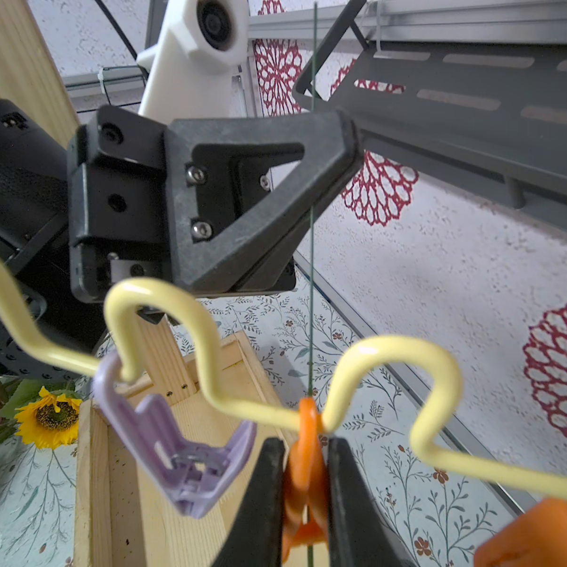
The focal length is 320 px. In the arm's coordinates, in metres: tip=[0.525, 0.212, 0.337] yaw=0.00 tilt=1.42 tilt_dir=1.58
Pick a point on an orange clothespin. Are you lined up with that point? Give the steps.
Orange clothespin: at (307, 471)
Where the gripper would land, going straight down: (307, 458)
Gap right in the picture: about 0.000 m
Gap up in the picture: about -0.011 m
Picture right, in the arm's axes = (cos(yaw), sin(yaw)) = (cos(0.00), sin(0.00)) = (1.000, 0.000)
Picture up, in the arm's axes = (-sin(yaw), cos(yaw)) = (0.000, 1.000)
Move = gap right * picture right + gap up * picture up = 0.000 * (1.000, 0.000) + (-0.011) * (0.000, 1.000) = (0.000, -0.011) m
Target = tip + move = (0.525, 0.212) + (0.000, -0.011) = (0.525, 0.201) m
Distance to move = sqrt(0.000^2 + (-0.011)^2) = 0.011 m
Lined up (within 0.02 m)? 0.011 < 0.02, so yes
